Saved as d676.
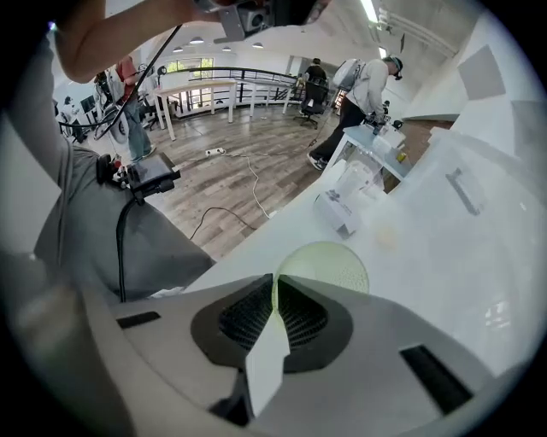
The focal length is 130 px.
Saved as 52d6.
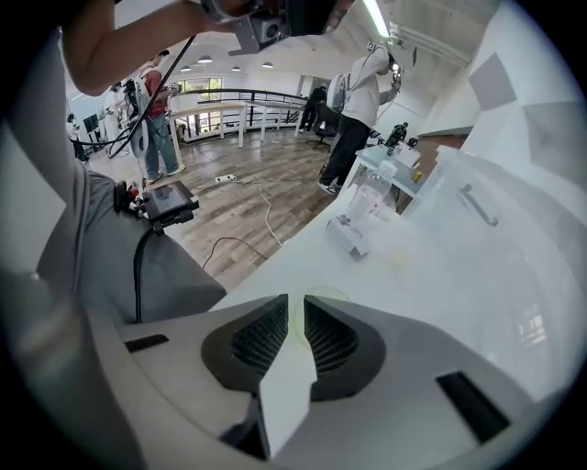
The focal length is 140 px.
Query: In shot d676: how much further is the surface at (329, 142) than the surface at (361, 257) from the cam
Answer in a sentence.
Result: Taking the surface at (361, 257) as the reference, the surface at (329, 142) is farther away by 4.1 ft.
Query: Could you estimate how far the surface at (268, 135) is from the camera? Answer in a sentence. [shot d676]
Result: The image puts the surface at (268, 135) at a depth of 6.8 ft.
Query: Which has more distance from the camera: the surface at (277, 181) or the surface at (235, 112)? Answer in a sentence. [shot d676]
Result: Out of the surface at (235, 112) and the surface at (277, 181), the one further from the camera is the surface at (235, 112).
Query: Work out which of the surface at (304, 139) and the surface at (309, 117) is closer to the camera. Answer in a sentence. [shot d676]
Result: Comparing how far the surface at (304, 139) and the surface at (309, 117) are from the camera, the nearer is the surface at (304, 139).
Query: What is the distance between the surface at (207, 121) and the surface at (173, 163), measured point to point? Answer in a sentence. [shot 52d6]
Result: The actual distance between the surface at (207, 121) and the surface at (173, 163) is close to 5.6 ft.
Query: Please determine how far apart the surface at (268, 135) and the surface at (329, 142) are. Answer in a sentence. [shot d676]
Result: The actual distance between the surface at (268, 135) and the surface at (329, 142) is close to 3.6 ft.
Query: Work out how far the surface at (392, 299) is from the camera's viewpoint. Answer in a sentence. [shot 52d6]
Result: The camera is separated from the surface at (392, 299) by 0.9 ft.
